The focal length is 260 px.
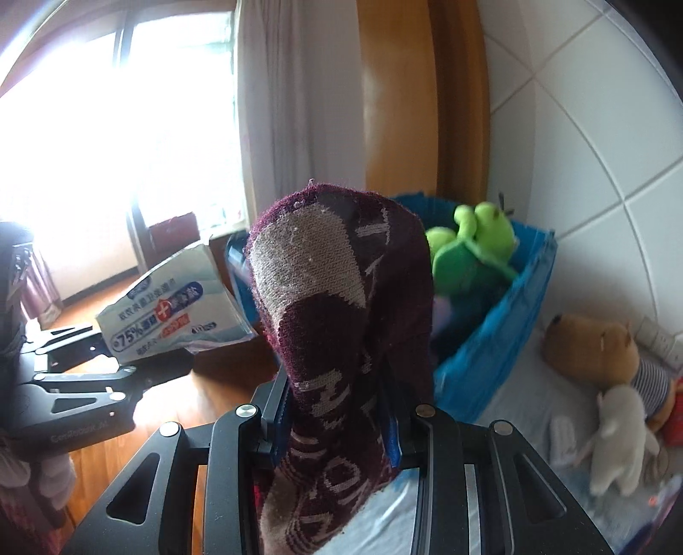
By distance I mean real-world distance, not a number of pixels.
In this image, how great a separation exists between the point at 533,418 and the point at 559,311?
40.4cm

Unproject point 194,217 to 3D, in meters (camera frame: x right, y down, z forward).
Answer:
(-0.779, -0.407, 1.263)

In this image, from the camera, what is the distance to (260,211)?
4.012 feet

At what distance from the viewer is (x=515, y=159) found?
1.847ft

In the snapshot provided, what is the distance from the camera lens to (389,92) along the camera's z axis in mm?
646

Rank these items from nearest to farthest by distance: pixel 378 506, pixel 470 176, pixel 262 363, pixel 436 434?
pixel 436 434, pixel 378 506, pixel 470 176, pixel 262 363

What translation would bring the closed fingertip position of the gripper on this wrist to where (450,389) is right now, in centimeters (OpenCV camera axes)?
(7.4, 2.8, 2.4)

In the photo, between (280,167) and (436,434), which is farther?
(280,167)

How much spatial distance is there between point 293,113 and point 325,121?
179mm

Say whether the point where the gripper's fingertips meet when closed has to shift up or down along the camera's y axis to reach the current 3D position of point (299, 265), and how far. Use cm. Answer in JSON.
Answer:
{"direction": "up", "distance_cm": 4.4}

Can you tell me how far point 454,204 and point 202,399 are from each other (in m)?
1.572

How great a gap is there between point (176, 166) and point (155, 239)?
0.417 m

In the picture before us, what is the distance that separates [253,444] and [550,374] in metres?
0.697

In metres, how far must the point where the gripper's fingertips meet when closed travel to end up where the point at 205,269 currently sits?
0.095

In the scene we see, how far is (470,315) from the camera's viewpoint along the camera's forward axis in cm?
39.9

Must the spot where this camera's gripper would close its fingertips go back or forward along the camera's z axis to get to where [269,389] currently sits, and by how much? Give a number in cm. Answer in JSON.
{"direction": "back", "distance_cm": 4.0}

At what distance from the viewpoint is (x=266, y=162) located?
1.110 metres

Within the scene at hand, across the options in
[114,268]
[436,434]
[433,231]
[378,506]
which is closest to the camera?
[436,434]

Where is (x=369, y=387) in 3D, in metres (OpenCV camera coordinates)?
(0.013, 0.038, 0.099)

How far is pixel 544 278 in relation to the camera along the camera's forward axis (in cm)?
31.6

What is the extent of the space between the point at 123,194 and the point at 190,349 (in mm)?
1367

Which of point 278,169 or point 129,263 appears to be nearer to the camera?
point 278,169

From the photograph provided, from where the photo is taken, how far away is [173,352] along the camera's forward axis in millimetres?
140

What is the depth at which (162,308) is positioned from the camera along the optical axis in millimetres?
139

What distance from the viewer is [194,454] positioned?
0.197 feet

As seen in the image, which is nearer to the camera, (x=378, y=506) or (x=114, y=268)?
(x=378, y=506)

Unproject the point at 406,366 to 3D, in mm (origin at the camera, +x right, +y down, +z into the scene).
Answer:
(31, 33, 109)
